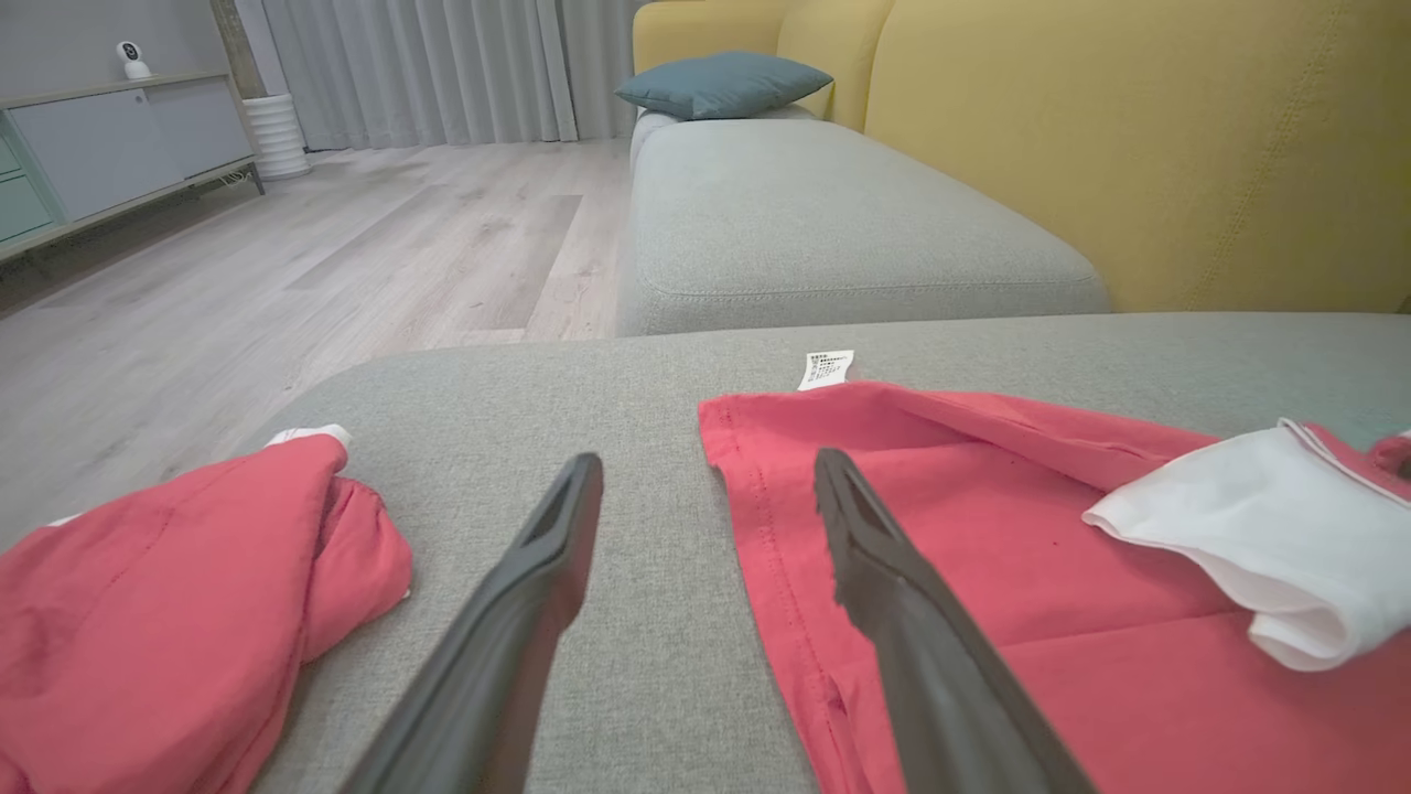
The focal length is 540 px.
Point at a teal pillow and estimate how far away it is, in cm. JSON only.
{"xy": [722, 82], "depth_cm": 146.9}
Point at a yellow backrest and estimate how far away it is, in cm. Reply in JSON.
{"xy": [1158, 132], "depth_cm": 57.0}
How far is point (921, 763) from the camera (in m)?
0.06
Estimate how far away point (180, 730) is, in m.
0.14
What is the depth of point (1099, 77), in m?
0.65
